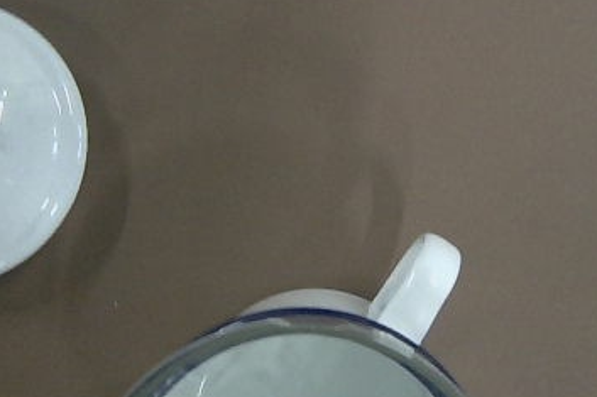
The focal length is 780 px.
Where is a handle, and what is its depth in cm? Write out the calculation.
Location: (415, 291)
Endpoints: (392, 270), (444, 300)
Size in pixels = √((444 - 392)² + (300 - 270)²) = 60 px
Real size ≈ 1.9 cm
Depth = focal length × real size / size in pixels = 780 × 1.9 / 60 = 24.7 cm
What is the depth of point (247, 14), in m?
0.321
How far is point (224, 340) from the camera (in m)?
0.222
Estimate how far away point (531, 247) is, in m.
0.318
